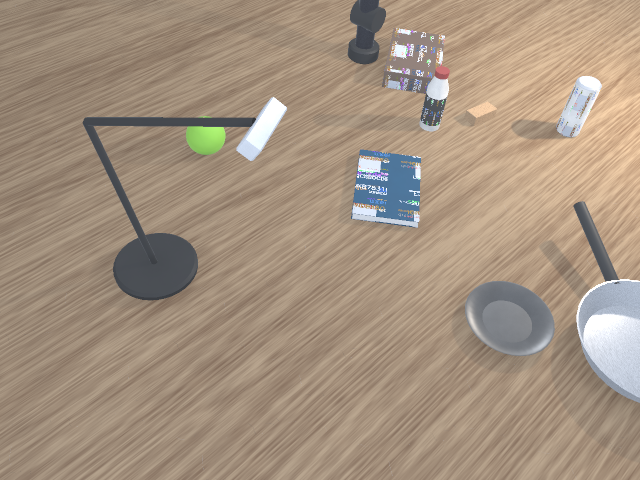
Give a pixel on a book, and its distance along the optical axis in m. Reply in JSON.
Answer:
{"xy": [387, 188], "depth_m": 1.211}

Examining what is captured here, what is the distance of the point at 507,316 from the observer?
103.9 cm

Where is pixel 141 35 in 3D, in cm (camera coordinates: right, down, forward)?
(-46.0, -52.7, 155.2)

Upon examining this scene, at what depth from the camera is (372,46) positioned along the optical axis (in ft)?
4.970

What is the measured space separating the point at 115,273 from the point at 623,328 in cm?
87.8

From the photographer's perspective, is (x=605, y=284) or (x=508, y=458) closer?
(x=508, y=458)

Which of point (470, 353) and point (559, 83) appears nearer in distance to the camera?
point (470, 353)

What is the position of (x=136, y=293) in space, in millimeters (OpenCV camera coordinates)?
(-308, 90, 1010)

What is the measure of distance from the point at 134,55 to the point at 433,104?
74.7 centimetres

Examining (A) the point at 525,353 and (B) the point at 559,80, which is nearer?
(A) the point at 525,353

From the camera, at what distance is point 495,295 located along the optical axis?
106.1cm

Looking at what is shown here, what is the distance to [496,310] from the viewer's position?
1045 millimetres

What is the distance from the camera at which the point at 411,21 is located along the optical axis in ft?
5.509

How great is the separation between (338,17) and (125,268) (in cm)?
99.5

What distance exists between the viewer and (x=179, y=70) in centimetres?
146.1

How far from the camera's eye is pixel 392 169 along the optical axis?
1249 millimetres

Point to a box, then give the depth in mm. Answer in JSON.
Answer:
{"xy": [412, 60], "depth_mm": 1467}

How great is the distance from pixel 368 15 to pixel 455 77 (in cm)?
27.0

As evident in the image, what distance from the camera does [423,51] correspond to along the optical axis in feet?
4.909
